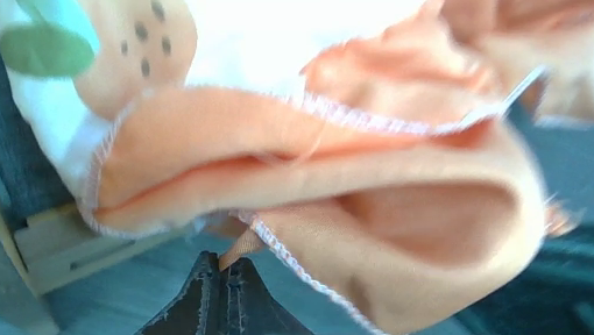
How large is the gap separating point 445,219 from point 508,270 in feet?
0.053

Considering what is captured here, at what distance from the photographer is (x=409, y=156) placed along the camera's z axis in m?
0.110

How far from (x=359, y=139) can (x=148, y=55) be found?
57mm

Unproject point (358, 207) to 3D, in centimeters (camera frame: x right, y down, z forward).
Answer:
(1.3, 0.9, 11.4)

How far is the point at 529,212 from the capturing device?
11.1cm

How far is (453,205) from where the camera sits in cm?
11.1

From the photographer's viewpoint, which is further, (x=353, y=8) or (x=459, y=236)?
(x=353, y=8)

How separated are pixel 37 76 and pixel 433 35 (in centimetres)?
12.0

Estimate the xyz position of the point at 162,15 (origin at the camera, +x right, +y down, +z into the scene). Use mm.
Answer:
(-33, -36, 121)

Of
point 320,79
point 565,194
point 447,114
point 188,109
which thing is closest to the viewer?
point 188,109

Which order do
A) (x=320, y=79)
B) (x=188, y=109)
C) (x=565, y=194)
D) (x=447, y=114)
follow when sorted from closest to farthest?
(x=188, y=109) < (x=447, y=114) < (x=320, y=79) < (x=565, y=194)

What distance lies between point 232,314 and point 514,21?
0.594 feet

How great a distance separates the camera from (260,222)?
112mm

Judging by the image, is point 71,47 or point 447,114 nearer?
point 71,47

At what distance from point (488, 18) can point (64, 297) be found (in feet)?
0.681

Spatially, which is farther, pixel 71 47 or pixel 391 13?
pixel 391 13

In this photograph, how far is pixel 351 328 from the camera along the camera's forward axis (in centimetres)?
26.0

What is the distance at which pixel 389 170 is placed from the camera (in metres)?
0.108

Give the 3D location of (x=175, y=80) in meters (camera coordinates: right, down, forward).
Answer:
(-0.032, -0.023, 0.131)

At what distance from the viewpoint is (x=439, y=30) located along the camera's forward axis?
0.563 feet

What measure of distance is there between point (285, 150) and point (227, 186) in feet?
0.046

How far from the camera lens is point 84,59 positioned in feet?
0.374

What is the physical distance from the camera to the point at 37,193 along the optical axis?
132 mm
